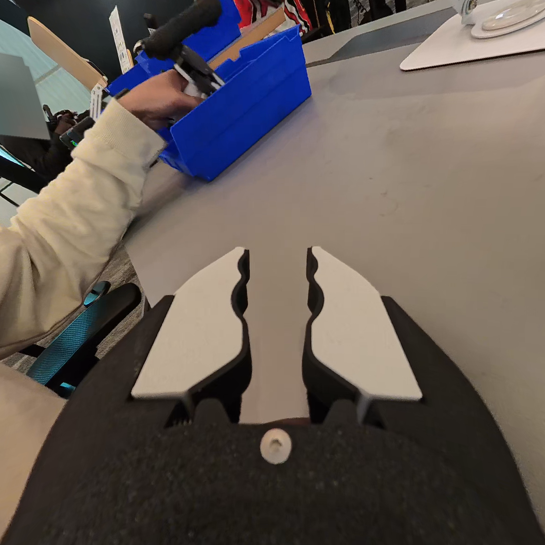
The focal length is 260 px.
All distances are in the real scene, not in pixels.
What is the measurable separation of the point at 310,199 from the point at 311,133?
0.542 feet

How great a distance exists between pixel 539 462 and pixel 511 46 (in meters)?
0.413

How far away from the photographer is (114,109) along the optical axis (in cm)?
38.4

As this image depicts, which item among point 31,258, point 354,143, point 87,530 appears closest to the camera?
point 87,530

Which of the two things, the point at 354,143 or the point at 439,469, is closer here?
the point at 439,469

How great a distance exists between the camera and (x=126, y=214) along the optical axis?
0.447 m

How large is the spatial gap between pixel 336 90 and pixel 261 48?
190mm

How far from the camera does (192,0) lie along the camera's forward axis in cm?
304.9

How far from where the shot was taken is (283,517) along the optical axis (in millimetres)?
41

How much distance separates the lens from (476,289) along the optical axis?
0.156m

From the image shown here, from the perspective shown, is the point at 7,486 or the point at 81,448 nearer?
the point at 81,448

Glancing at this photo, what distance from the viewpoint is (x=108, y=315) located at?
0.408m

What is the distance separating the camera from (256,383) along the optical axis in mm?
188

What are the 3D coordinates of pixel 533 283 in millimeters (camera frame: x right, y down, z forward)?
(151, 6, 143)

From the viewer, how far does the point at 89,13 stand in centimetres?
269.6

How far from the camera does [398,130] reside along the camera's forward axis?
0.293 meters

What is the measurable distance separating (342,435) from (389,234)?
7.57 inches

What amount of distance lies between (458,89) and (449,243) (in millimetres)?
234

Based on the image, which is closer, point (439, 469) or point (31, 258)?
point (439, 469)

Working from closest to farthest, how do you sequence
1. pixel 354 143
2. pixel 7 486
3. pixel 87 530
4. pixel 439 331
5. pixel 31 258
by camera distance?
pixel 87 530 < pixel 439 331 < pixel 7 486 < pixel 354 143 < pixel 31 258

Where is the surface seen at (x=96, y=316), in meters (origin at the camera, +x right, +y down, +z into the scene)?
(-0.282, 0.071, 0.422)

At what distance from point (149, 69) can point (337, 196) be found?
88.2cm

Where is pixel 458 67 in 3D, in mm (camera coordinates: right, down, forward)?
(235, -260, 313)
